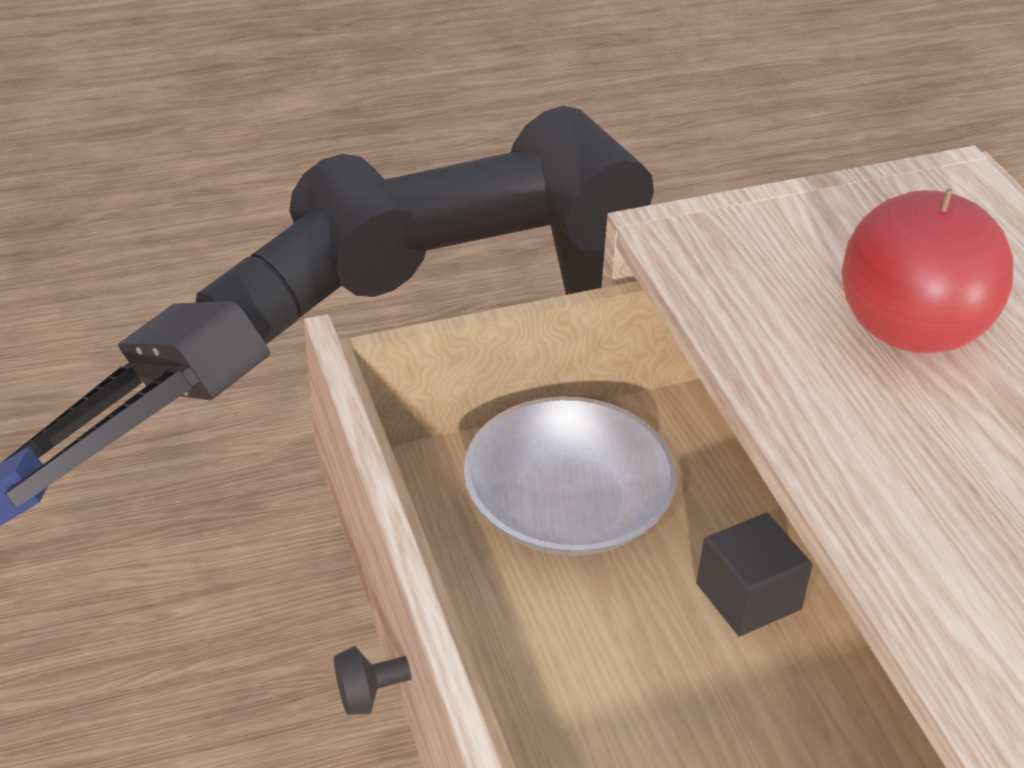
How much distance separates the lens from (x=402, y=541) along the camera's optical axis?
0.588m

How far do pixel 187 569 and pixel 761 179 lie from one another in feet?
2.657

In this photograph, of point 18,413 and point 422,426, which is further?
point 18,413

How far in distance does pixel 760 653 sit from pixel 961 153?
0.977 feet

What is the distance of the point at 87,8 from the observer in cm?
193.0

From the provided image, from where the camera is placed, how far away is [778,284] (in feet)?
2.273

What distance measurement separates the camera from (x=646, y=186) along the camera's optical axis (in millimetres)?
914

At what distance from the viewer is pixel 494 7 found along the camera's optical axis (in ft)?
6.423

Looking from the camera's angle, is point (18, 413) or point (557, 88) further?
point (557, 88)

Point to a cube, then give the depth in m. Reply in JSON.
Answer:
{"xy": [753, 573], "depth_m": 0.647}

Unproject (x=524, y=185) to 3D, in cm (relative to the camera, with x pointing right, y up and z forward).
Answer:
(0.8, 12.3, 91.0)

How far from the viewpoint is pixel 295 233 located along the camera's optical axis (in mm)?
912

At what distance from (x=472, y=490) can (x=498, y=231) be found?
27.7 centimetres

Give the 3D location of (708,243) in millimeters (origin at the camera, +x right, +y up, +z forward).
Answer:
(95, 68, 715)

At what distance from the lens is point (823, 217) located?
0.733 meters

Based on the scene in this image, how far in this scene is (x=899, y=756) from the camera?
0.621 meters

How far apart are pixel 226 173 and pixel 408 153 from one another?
0.683ft

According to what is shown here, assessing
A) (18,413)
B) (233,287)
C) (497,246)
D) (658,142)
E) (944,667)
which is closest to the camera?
(944,667)
